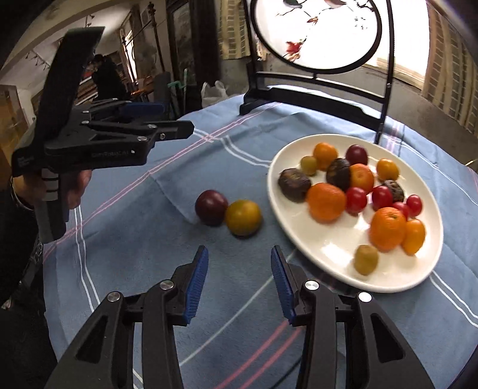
Before I do anything, I need to know how wide the yellow-green fruit @ (243, 217) is.
A. 3.9 cm
B. 6.1 cm
Answer: A
Estimate the camera's range to the red cherry tomato @ (355, 195).
A. 17.9 cm
B. 3.3 cm
C. 5.8 cm
D. 10.2 cm
Answer: A
the depth at the white plate @ (329, 245)?
A. 11.0 cm
B. 17.1 cm
C. 7.0 cm
Answer: B
